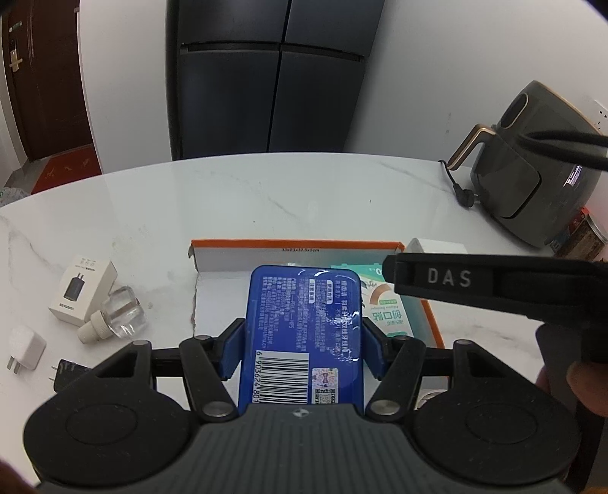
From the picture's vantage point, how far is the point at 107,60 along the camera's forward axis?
630 mm

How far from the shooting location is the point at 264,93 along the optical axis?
996 millimetres

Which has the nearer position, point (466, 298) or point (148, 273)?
point (466, 298)

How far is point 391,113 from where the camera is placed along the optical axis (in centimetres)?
101.9

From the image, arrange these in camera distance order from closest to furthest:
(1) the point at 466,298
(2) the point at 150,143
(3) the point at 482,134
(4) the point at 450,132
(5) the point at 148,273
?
(1) the point at 466,298 → (5) the point at 148,273 → (3) the point at 482,134 → (4) the point at 450,132 → (2) the point at 150,143

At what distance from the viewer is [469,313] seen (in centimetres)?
31.9

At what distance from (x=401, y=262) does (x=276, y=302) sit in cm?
5.9

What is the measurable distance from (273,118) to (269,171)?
828 millimetres

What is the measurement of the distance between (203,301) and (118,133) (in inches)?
40.66

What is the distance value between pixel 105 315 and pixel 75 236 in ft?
0.543

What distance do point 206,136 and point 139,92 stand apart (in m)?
0.360

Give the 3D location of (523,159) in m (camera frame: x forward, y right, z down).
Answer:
(0.349, 0.370, -0.174)

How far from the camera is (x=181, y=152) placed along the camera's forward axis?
3.635 ft

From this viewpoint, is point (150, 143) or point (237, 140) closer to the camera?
point (150, 143)

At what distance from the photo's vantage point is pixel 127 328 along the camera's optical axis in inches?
8.76

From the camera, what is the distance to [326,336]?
12.5 centimetres

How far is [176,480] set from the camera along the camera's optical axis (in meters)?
0.037

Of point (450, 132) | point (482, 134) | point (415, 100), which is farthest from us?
point (415, 100)

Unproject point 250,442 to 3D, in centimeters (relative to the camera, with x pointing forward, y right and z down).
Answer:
(5.0, -1.1, 3.7)

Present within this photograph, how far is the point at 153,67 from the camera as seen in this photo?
737 mm

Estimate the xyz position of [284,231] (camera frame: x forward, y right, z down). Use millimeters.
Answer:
(349, -22, -39)

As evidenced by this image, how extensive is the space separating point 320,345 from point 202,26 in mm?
1105

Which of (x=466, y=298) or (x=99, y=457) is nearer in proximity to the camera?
(x=99, y=457)
